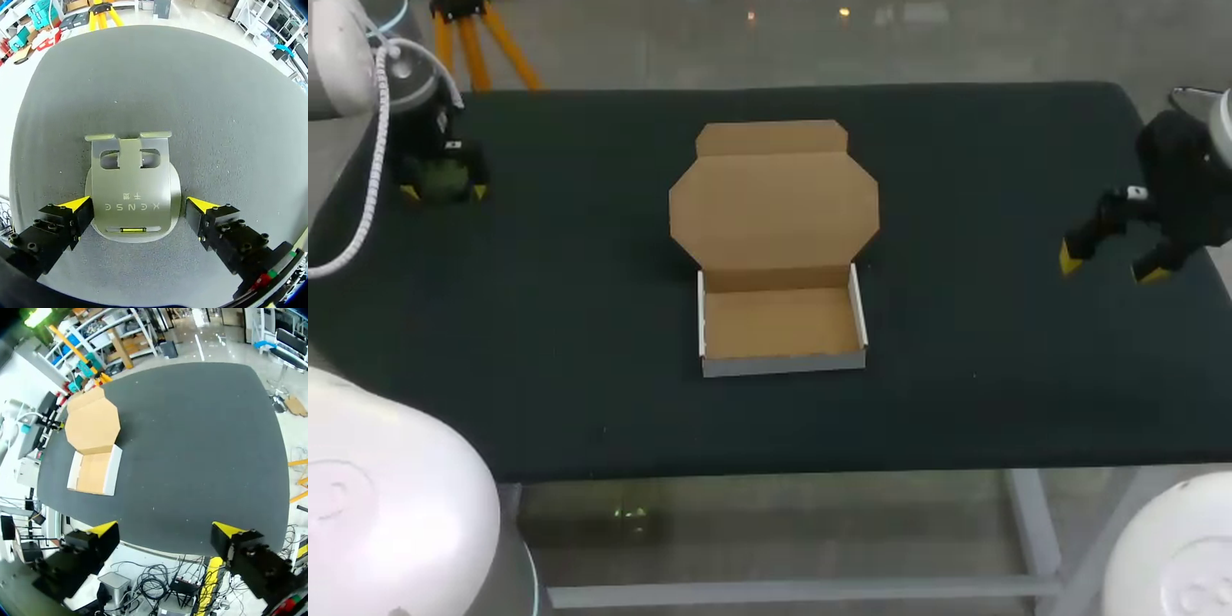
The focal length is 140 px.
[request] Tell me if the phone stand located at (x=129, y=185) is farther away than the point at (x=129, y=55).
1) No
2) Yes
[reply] 1) No
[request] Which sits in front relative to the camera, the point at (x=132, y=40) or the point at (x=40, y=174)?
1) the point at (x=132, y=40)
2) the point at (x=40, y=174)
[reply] 2) the point at (x=40, y=174)
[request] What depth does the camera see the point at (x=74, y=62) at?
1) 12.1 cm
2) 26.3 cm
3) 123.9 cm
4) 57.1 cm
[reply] 1) 12.1 cm
